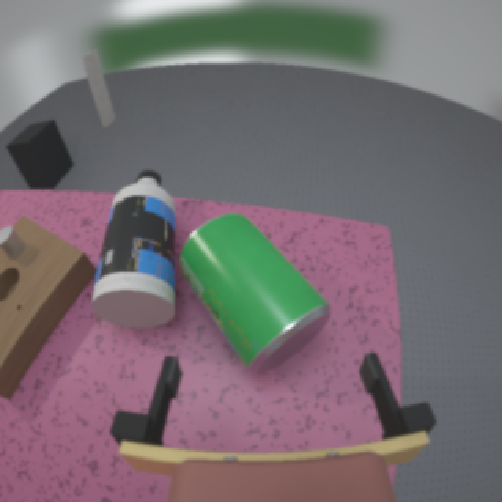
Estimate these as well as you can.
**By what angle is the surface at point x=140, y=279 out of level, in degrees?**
30

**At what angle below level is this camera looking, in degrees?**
52

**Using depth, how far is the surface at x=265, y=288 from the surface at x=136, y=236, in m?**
0.114

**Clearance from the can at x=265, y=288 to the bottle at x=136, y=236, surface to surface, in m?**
0.007

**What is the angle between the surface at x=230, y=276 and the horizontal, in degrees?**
25

